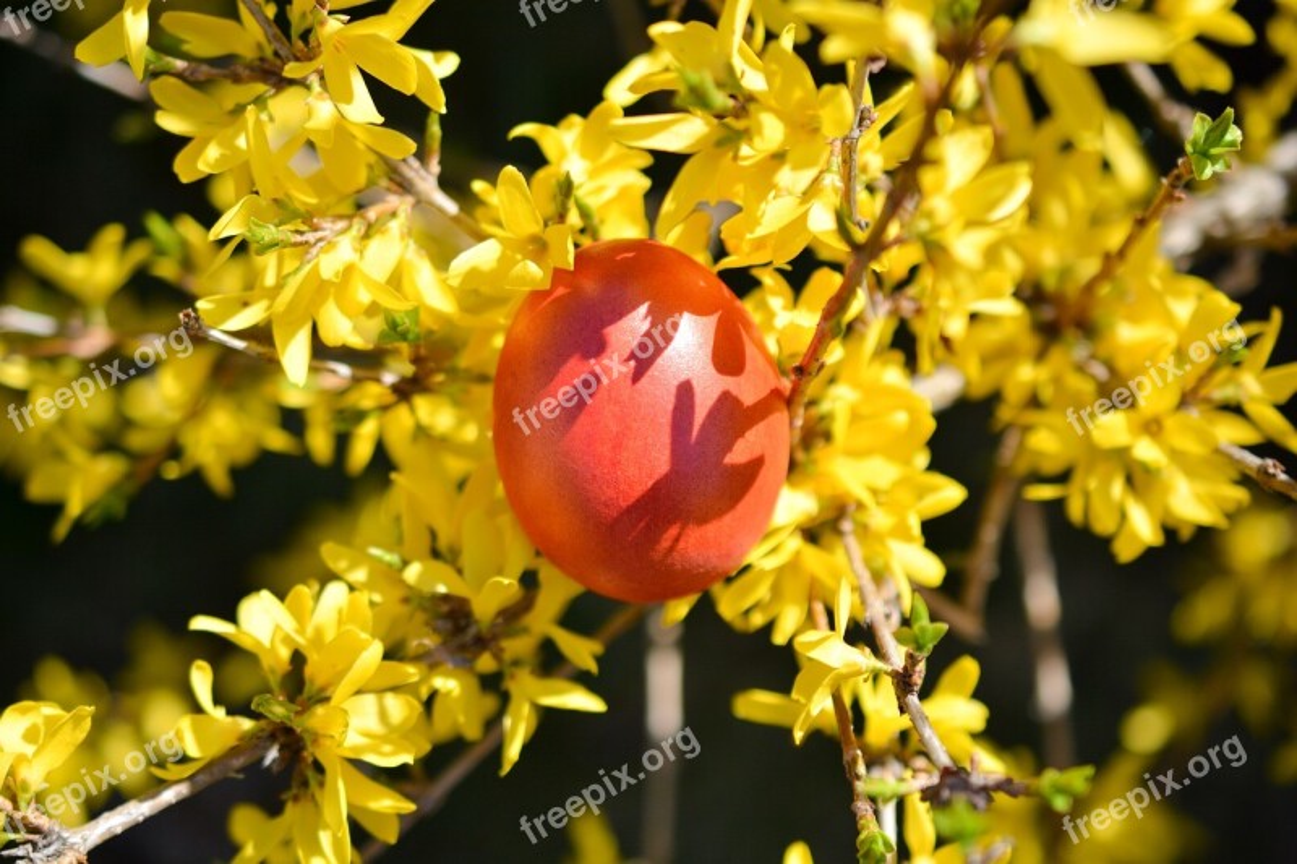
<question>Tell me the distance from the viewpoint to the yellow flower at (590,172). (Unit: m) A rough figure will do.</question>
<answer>~0.30 m</answer>
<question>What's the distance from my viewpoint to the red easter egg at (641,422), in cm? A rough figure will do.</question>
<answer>~28 cm</answer>
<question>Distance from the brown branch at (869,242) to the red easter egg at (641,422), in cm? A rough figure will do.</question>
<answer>~5 cm</answer>
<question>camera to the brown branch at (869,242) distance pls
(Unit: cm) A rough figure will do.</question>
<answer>~25 cm</answer>
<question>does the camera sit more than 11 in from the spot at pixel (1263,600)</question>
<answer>Yes</answer>
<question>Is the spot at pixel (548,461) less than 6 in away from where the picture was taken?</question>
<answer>No</answer>
